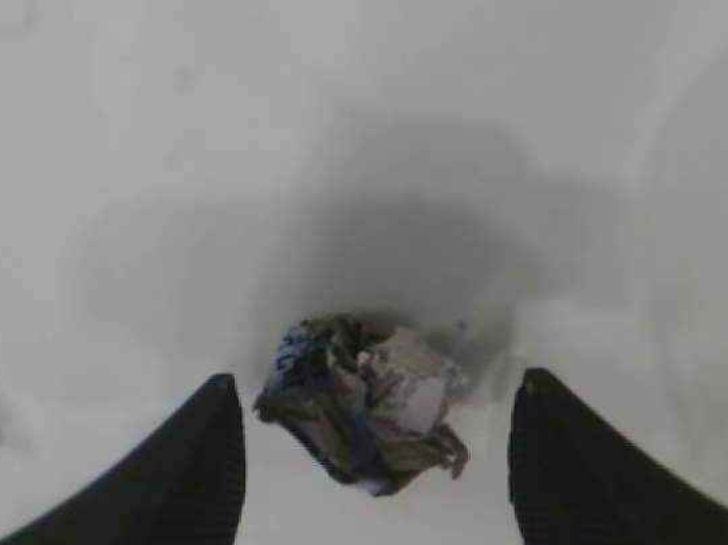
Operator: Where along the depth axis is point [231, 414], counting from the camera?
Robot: 10.8cm
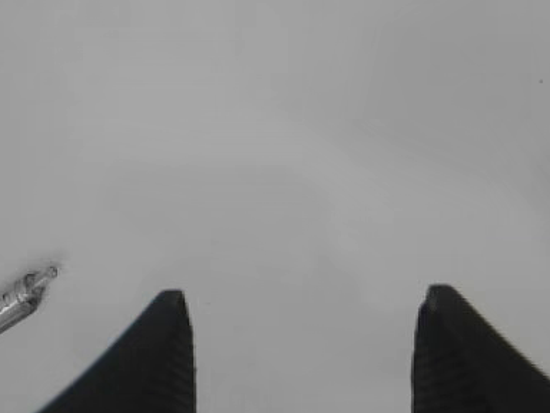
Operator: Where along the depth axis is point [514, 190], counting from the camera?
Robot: 27.7cm
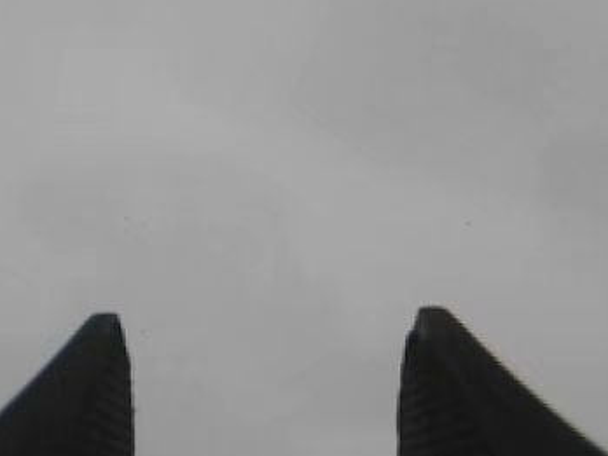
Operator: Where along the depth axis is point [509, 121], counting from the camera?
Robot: 27.6cm
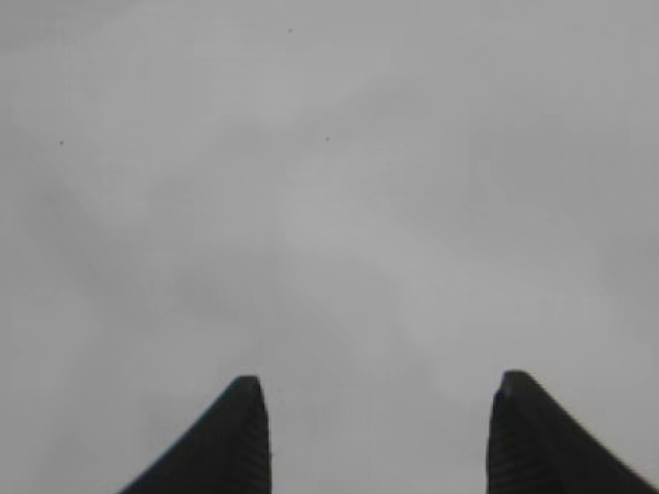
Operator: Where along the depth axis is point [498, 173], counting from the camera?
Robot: 27.3cm
